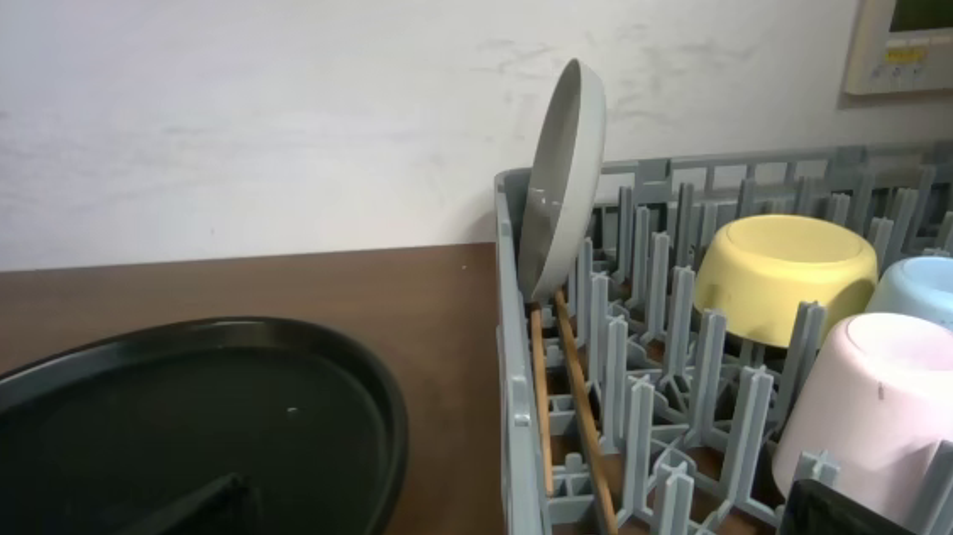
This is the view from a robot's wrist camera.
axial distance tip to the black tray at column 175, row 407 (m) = 0.255
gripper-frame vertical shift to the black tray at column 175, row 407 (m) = down: 0.162
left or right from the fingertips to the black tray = left
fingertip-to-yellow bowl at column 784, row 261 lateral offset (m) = right: 0.158
